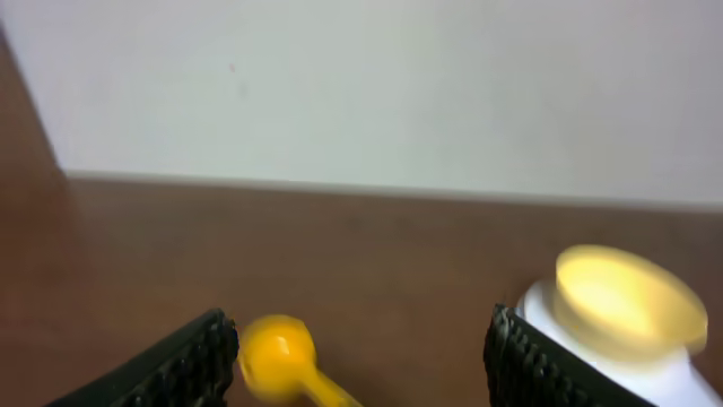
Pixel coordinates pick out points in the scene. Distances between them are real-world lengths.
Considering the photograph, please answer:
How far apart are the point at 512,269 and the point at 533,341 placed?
434mm

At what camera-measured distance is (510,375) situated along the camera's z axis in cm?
8.7

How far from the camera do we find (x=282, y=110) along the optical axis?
0.593 m

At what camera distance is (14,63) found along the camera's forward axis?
56.2cm

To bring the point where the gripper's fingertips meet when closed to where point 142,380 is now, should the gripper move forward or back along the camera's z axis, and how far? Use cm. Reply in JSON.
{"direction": "back", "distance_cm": 3.4}

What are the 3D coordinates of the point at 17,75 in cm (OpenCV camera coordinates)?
(-54.4, -20.1, 57.0)

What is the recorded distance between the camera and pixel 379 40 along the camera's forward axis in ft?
1.764

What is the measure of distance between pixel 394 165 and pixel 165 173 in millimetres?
410

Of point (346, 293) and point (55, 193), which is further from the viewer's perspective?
point (55, 193)

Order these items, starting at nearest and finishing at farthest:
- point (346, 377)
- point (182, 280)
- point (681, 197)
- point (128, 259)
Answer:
point (346, 377)
point (182, 280)
point (128, 259)
point (681, 197)

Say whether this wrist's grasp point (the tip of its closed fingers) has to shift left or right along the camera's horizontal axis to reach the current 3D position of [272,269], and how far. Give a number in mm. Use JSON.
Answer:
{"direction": "left", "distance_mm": 113}

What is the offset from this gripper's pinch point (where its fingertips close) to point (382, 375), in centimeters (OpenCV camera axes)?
(1.7, 12.4, 24.1)

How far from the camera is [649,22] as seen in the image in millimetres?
516

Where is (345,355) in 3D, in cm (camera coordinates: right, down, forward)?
(-1.9, 14.6, 35.2)

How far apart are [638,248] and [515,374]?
23.03 inches

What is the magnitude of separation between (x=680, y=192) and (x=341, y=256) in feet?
2.043

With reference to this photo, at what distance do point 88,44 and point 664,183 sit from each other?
976 millimetres

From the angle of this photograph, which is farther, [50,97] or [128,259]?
[50,97]

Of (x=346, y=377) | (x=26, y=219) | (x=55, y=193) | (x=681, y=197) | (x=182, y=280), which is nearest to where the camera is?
(x=346, y=377)

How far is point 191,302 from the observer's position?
401mm

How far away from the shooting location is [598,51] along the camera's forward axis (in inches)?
21.15

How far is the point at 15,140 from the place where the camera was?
22.54 inches

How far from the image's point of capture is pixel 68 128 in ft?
2.024

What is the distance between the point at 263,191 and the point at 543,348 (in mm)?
593

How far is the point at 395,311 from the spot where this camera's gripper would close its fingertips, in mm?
323

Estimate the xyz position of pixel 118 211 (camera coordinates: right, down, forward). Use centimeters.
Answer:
(-37.2, 1.2, 54.8)

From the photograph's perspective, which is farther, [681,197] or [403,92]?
[681,197]
